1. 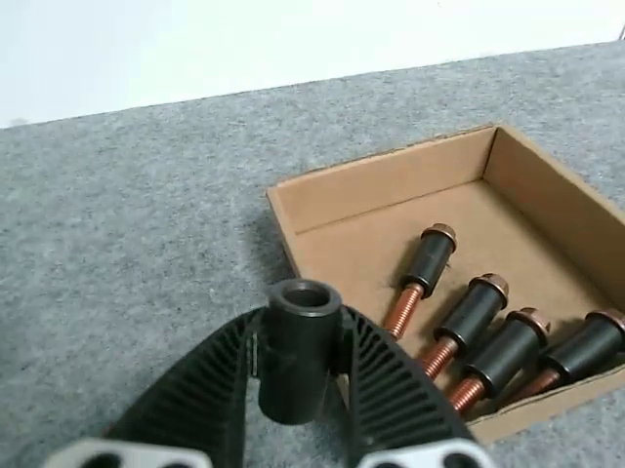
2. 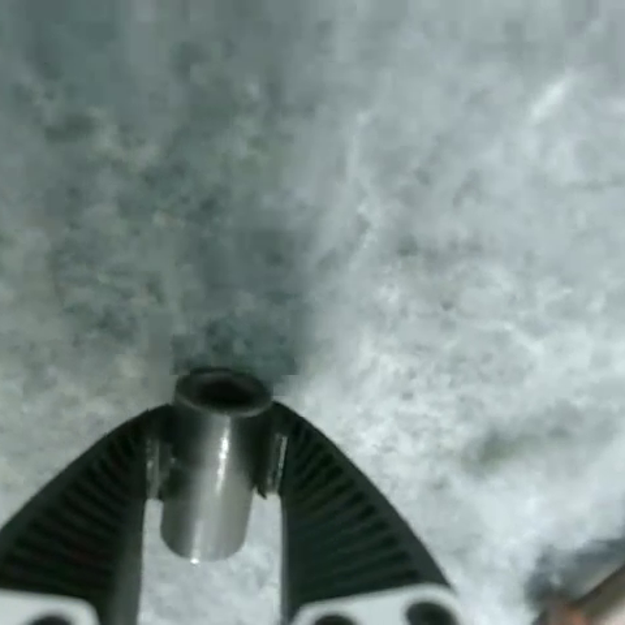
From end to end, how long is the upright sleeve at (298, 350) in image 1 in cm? Approximately 4.0 centimeters.
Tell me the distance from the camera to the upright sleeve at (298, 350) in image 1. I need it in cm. Approximately 11.2 centimeters.
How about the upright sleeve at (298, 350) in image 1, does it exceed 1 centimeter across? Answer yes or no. Yes.
